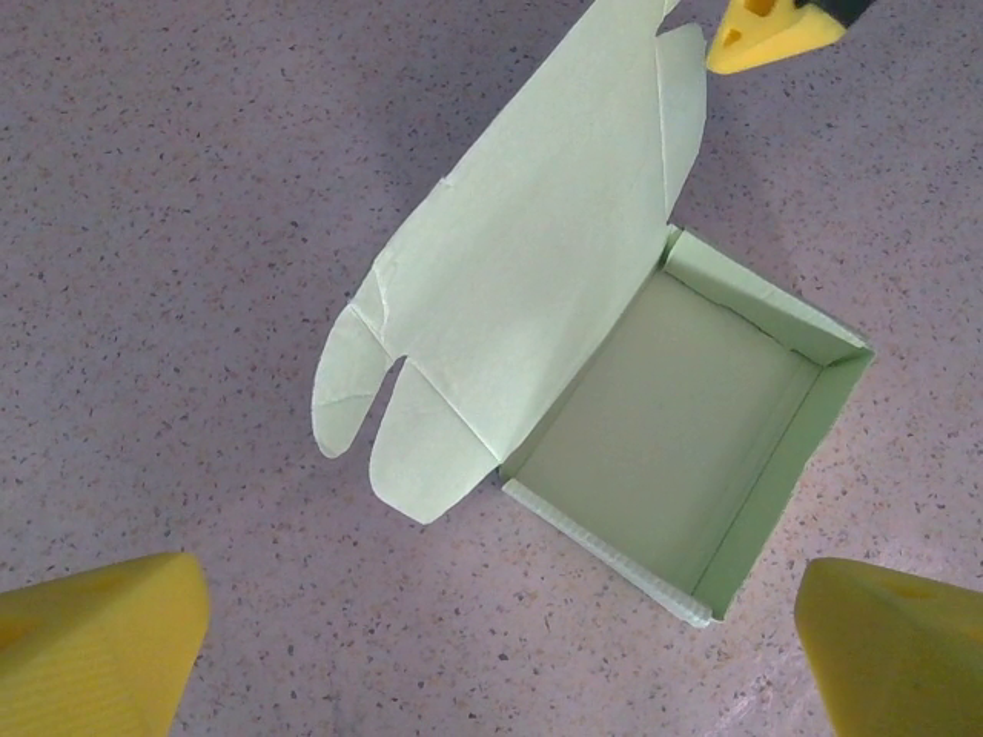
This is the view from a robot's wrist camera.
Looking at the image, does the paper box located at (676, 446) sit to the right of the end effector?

yes

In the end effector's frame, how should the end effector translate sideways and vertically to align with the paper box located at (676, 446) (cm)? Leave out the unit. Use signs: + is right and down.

(8.7, 9.7)

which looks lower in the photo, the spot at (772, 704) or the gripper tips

the spot at (772, 704)

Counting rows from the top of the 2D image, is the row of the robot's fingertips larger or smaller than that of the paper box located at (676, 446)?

larger

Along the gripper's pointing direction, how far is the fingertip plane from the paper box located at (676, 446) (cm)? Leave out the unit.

18.1

